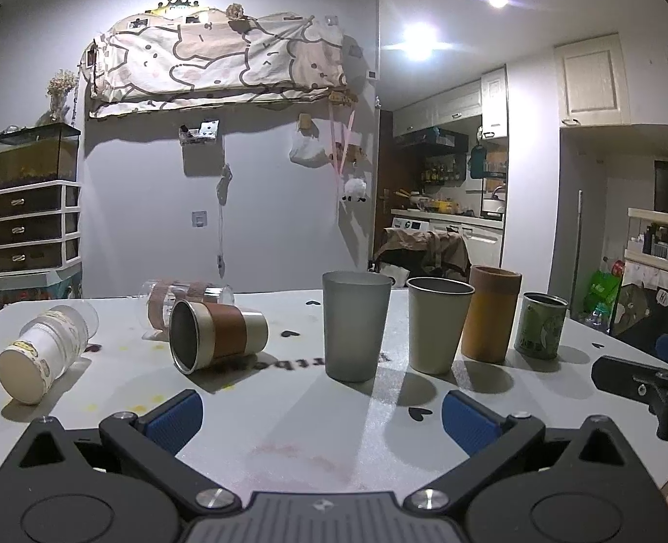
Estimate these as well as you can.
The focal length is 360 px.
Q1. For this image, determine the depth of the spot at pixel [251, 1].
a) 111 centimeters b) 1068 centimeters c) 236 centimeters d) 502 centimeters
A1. a

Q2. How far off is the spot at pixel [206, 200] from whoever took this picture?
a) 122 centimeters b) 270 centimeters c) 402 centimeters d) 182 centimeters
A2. a

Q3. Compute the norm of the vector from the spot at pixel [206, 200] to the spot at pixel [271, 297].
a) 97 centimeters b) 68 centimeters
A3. b

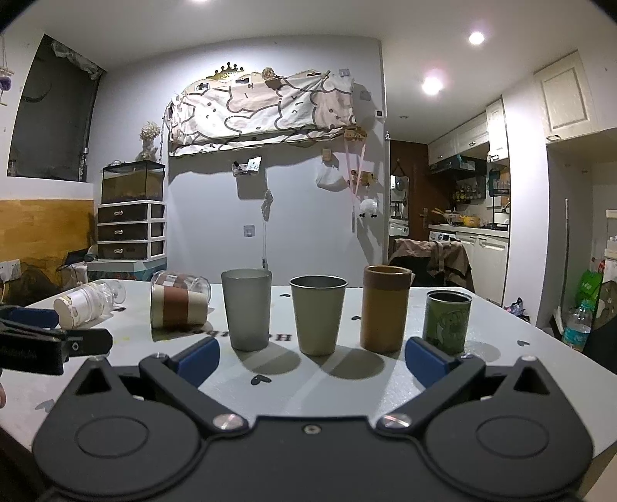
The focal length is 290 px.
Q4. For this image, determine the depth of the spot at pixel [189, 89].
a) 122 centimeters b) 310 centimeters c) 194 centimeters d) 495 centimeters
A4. a

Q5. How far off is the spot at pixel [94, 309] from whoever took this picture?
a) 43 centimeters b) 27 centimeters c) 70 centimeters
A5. a

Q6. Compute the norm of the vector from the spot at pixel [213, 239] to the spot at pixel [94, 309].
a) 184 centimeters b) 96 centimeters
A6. b

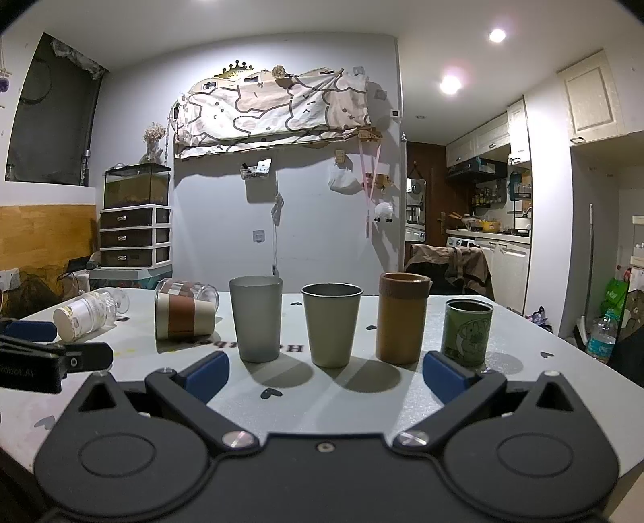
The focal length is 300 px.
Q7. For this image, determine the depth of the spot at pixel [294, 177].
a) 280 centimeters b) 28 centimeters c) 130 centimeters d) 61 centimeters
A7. c

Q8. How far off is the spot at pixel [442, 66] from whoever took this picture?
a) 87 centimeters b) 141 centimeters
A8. b

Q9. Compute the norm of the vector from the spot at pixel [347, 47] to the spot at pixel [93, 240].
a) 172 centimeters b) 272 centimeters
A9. a

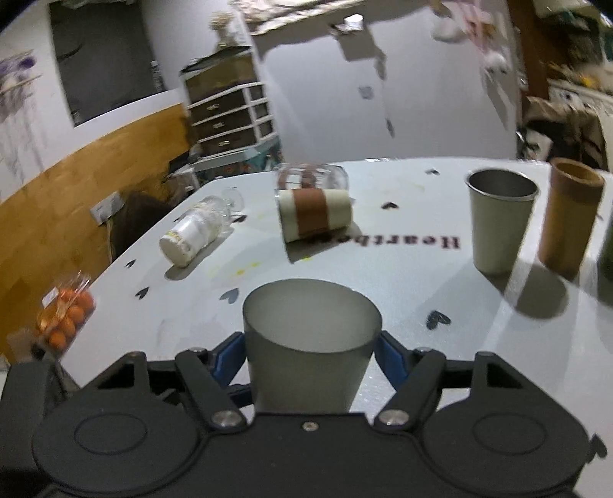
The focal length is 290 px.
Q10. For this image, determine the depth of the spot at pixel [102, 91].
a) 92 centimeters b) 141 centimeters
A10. a

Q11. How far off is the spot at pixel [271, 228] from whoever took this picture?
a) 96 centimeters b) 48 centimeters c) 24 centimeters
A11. b

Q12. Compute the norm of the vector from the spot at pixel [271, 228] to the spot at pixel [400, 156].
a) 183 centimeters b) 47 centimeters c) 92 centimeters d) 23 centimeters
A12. c

